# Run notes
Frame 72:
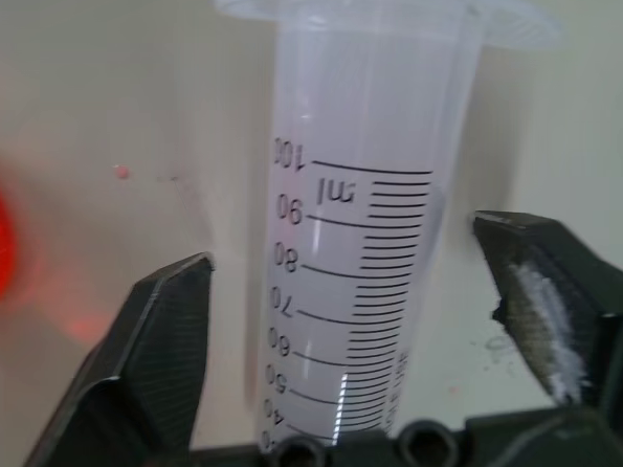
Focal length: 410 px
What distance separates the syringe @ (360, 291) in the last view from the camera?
3.1 inches.
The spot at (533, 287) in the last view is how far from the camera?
2.9 inches.
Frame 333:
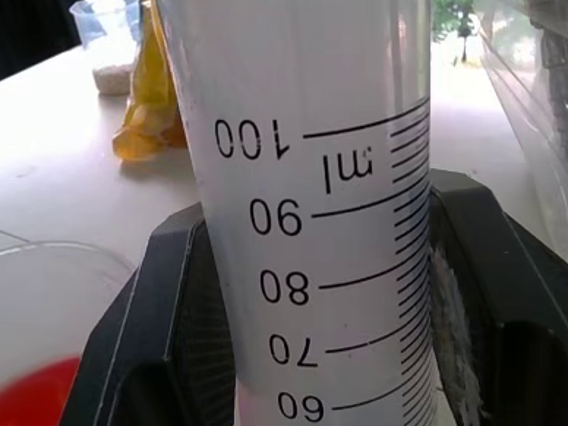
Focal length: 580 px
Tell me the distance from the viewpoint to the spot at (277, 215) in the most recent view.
2.8 inches.
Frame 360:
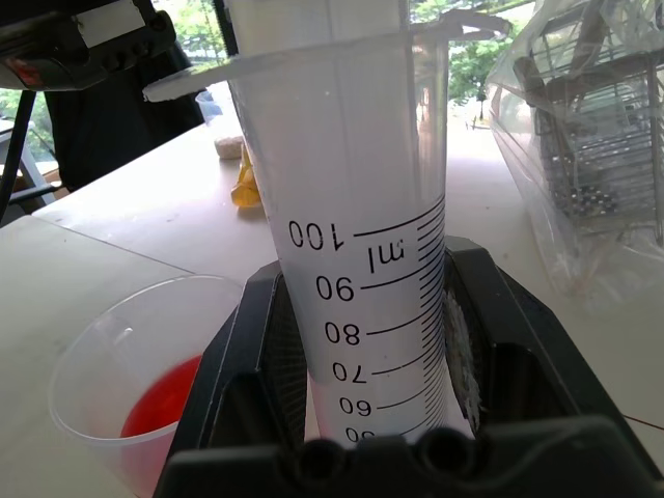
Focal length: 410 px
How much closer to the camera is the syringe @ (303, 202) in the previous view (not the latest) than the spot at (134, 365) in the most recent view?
6.2 inches.
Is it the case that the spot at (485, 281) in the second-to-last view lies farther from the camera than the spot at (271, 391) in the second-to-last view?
No.
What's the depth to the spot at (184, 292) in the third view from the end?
3.4 inches.
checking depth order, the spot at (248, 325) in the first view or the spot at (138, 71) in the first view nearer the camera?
The spot at (138, 71) in the first view.
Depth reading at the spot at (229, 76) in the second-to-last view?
2.6 inches.
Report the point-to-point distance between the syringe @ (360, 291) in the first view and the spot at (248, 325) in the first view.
1.9 inches.
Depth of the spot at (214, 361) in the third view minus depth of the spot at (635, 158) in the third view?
-8.0 inches.
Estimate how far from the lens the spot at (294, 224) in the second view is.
2.8 inches.
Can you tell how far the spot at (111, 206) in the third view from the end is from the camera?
4.1 inches.
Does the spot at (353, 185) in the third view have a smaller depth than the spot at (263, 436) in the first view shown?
Yes.
